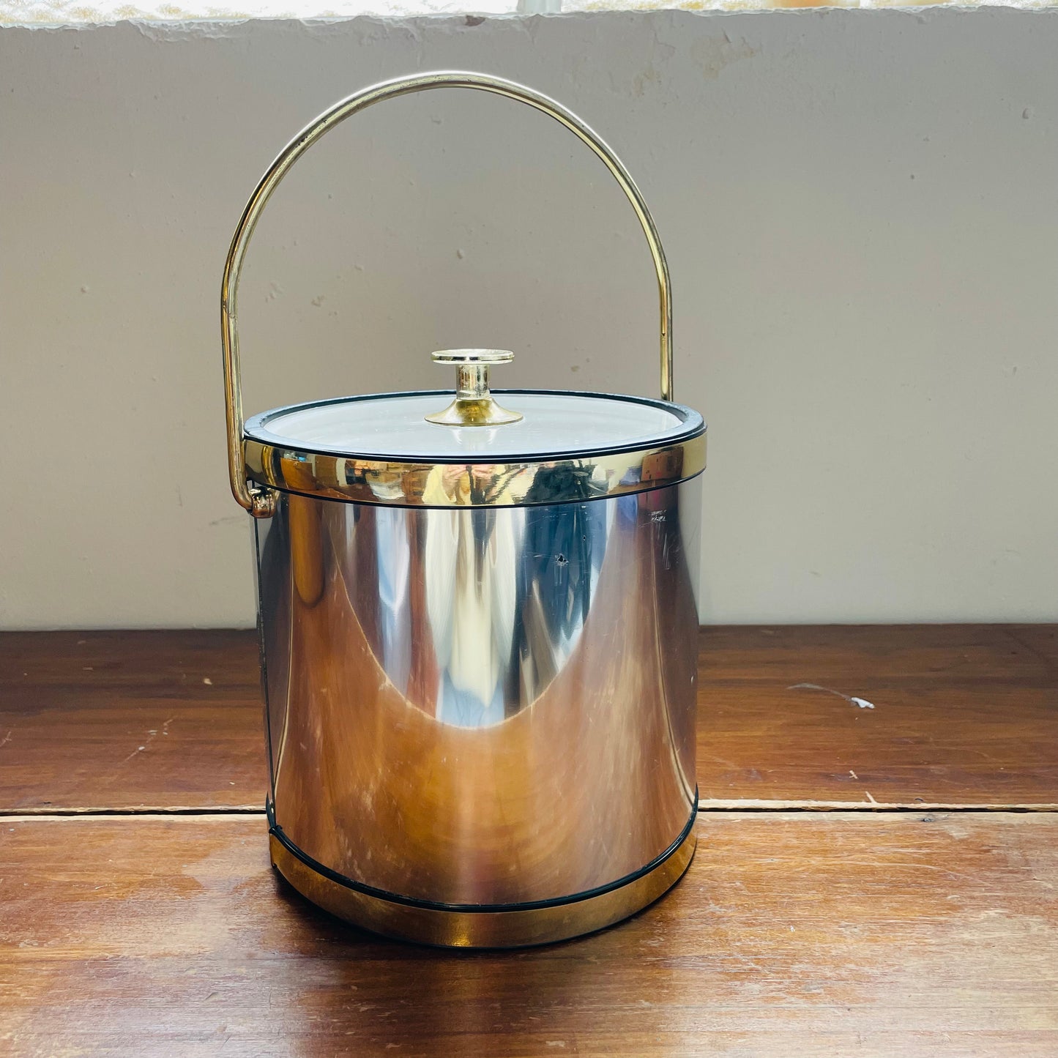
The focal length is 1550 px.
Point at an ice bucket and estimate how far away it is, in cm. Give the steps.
Pixel: (475, 630)
Opposite edges: (418, 78), (507, 941)
Apparent size = √((507 - 418)² + (941 - 78)²) = 868 px
True size ≈ 35.4 cm
Distance from the camera = focal length · true size / apparent size = 1550 · 35.4 / 868 = 63.2 cm
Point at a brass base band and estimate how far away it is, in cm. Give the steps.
Pixel: (485, 920)
Opposite edges: (304, 895), (678, 879)
Apparent size = √((678 - 304)² + (895 - 879)²) = 374 px
True size ≈ 15.5 cm
Distance from the camera = focal length · true size / apparent size = 1550 · 15.5 / 374 = 64.2 cm
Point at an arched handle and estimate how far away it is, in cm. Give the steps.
Pixel: (325, 125)
Opposite edges: (220, 328), (598, 138)
Apparent size = √((598 - 220)² + (328 - 138)²) = 423 px
True size ≈ 17.9 cm
Distance from the camera = focal length · true size / apparent size = 1550 · 17.9 / 423 = 65.6 cm
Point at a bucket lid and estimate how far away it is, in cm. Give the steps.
Pixel: (475, 446)
Opposite edges: (244, 446), (703, 442)
Apparent size = √((703 - 244)² + (446 - 442)²) = 459 px
True size ≈ 18.9 cm
Distance from the camera = focal length · true size / apparent size = 1550 · 18.9 / 459 = 63.8 cm
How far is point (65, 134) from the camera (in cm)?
92.3
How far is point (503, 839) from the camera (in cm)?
62.9
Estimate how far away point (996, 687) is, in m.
0.878
